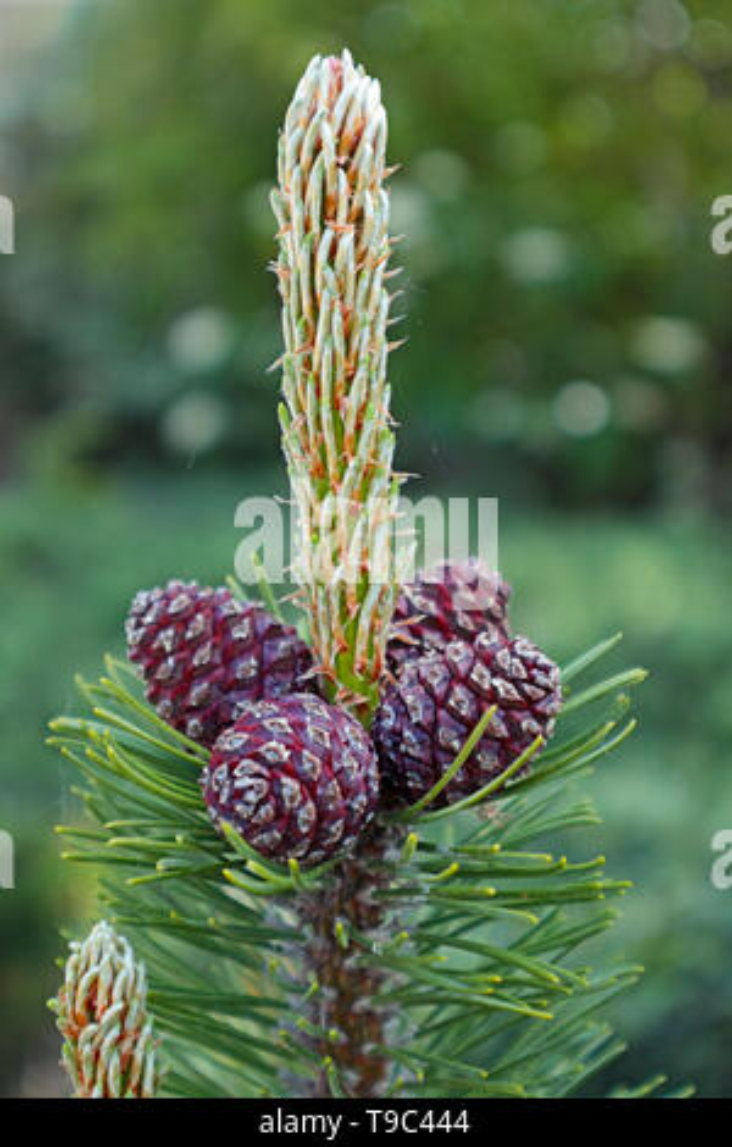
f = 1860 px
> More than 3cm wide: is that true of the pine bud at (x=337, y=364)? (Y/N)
N
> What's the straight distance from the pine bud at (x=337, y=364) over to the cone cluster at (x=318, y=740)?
approx. 5.5cm
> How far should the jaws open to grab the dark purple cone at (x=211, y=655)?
approx. 2.4cm
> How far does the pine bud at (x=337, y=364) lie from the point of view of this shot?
approx. 27.4cm
